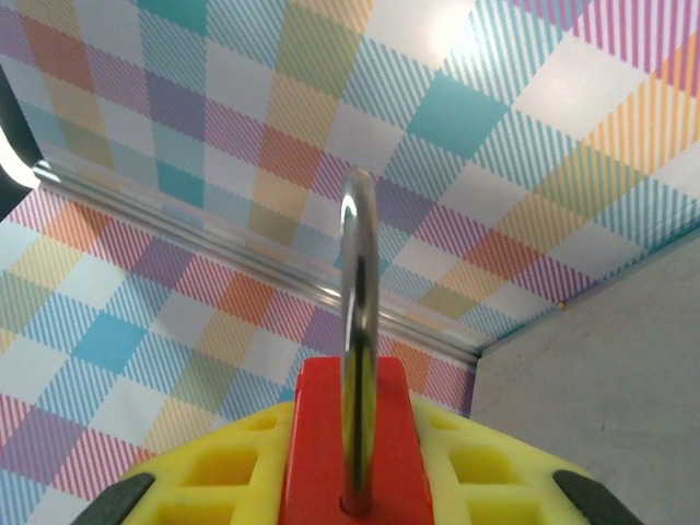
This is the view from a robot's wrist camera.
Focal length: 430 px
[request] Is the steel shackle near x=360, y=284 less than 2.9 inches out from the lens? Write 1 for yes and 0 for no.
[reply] 1
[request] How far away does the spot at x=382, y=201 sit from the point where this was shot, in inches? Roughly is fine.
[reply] approximately 25 inches
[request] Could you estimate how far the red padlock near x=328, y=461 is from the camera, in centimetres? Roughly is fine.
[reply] approximately 7 centimetres
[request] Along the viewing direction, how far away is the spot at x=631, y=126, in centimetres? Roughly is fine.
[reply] approximately 44 centimetres
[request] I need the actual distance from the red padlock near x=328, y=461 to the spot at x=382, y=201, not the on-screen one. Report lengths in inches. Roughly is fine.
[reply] approximately 23 inches
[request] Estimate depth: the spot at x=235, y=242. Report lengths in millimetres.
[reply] approximately 855 millimetres
